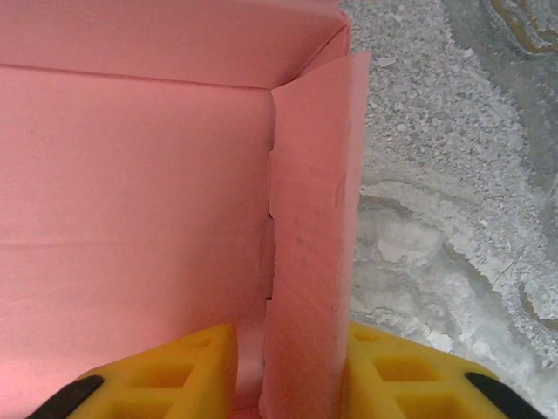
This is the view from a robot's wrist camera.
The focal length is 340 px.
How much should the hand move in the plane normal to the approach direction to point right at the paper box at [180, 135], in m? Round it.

0.03 m to the left, 0.05 m up

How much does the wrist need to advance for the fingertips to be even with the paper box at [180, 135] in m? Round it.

0.02 m

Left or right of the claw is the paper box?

left

